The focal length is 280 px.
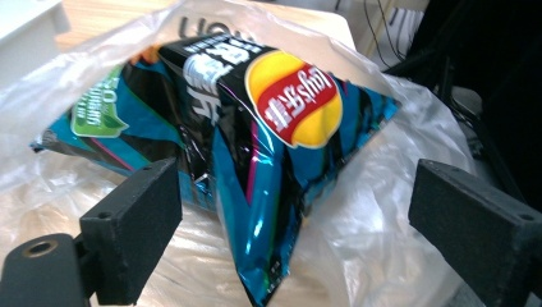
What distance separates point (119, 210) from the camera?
0.063 metres

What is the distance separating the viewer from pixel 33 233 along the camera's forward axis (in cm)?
17.0

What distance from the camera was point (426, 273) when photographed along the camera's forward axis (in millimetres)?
182

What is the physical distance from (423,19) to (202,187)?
1304mm

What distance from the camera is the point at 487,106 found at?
3.399 ft

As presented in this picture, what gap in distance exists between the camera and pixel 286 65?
146 mm

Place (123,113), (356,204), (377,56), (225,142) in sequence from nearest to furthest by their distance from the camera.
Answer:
1. (225,142)
2. (123,113)
3. (356,204)
4. (377,56)

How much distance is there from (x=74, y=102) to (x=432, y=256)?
259 millimetres

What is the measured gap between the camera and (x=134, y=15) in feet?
1.278

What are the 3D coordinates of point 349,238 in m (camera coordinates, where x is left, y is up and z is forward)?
(-0.055, -0.059, 0.192)

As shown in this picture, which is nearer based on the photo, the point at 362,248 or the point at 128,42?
the point at 362,248

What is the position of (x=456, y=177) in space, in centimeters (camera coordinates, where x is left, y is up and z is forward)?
(-5.2, -0.7, 7.7)

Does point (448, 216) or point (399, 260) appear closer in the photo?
point (448, 216)

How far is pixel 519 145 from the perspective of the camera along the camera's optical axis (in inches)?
34.82

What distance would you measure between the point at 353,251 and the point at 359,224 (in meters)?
0.022

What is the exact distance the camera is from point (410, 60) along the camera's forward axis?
1.183 m

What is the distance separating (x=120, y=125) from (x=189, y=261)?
0.310ft
